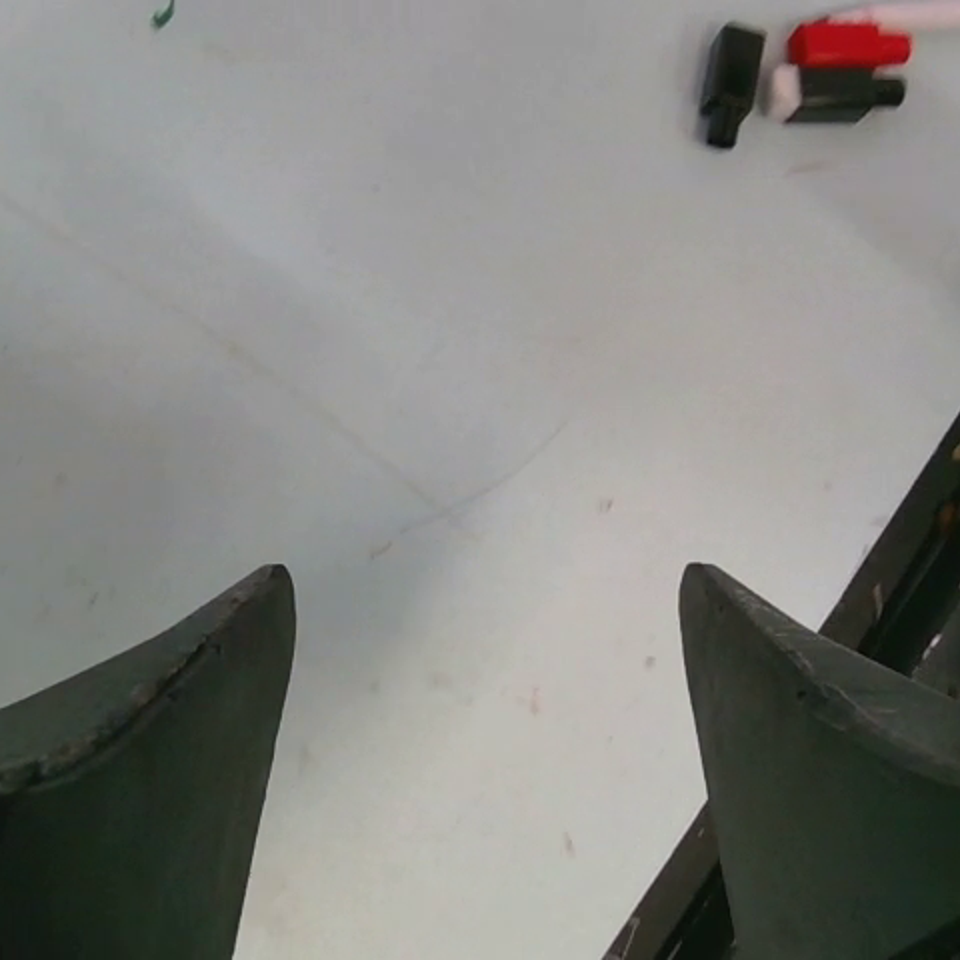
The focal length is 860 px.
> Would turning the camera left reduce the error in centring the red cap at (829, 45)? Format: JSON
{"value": "no"}
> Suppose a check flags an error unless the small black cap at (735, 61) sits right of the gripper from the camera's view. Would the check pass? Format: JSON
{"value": "yes"}
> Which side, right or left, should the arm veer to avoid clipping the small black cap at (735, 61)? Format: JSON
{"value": "left"}
